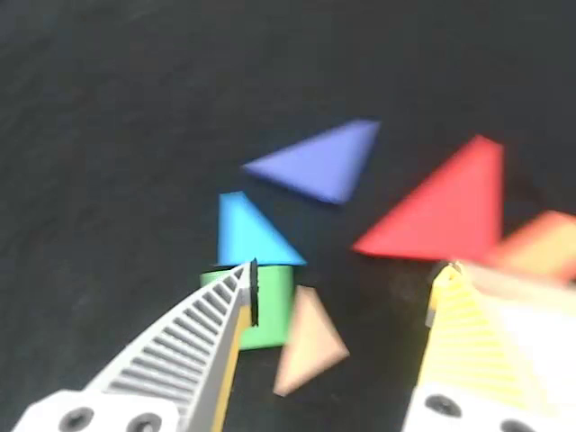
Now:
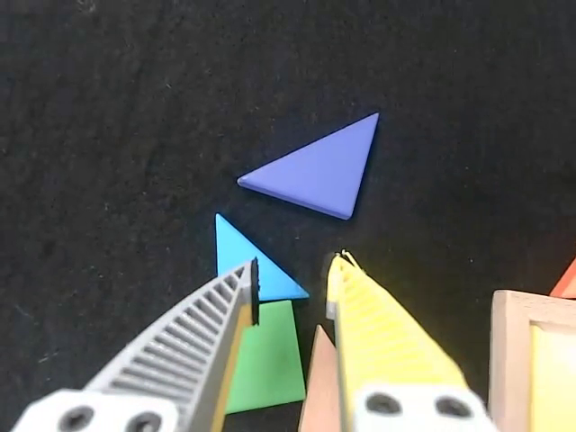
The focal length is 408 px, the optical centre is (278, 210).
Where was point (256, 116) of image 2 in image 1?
[267, 115]
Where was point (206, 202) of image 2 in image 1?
[217, 183]
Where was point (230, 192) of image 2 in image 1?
[237, 176]
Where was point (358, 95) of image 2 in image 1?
[354, 103]
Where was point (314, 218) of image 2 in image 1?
[311, 202]
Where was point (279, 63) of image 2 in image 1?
[288, 72]
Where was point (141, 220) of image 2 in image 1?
[166, 195]
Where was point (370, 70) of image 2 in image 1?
[365, 83]
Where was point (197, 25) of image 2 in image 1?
[221, 37]
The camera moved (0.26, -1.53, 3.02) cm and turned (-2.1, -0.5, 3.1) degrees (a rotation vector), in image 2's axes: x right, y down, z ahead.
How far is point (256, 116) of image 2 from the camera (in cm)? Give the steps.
Match in image 1: (267, 115)
Lens distortion: small
With the camera's turn undone = (267, 115) rotated by (2.1, 0.5, -3.1) degrees = (265, 100)
Disparity in y = 100 - 116 = -16 px
Pixels from centre = 100 - 210 = -110 px
Depth = (focal length * move down - pixels from centre * move ahead) / disparity = (408 * (-1.53) - (-110) * 3.02) / (-16) = (-624.24 - (-332.2)) / (-16) = -292.04 / (-16) = 18.3 cm
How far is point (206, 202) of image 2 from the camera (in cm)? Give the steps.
Match in image 1: (217, 183)
Lens distortion: small
With the camera's turn undone = (217, 183) rotated by (2.1, 0.5, -3.1) degrees = (219, 171)
Disparity in y = 171 - 202 = -31 px
Pixels from centre = 171 - 210 = -39 px
Depth = (focal length * move down - pixels from centre * move ahead) / disparity = (408 * (-1.53) - (-39) * 3.02) / (-31) = (-624.24 - (-117.78)) / (-31) = -506.46 / (-31) = 16.3 cm
